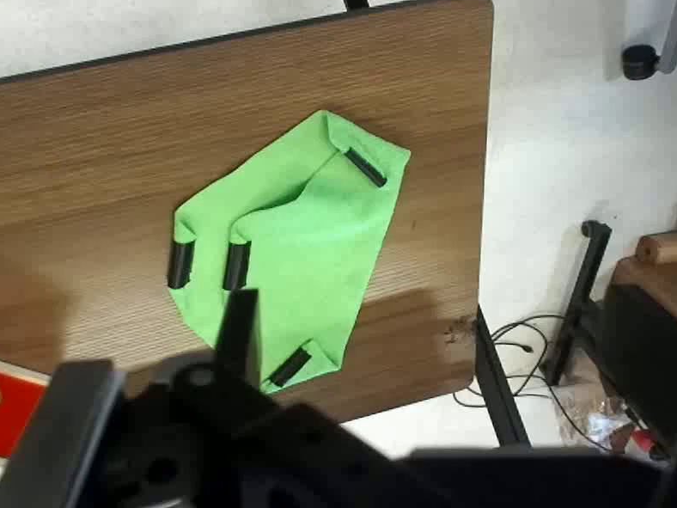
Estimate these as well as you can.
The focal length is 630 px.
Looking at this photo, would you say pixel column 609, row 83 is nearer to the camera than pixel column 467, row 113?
no
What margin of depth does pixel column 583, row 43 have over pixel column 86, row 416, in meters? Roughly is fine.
about 1.1 m
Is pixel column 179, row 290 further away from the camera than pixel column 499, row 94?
no
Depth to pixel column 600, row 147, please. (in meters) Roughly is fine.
about 1.4 m
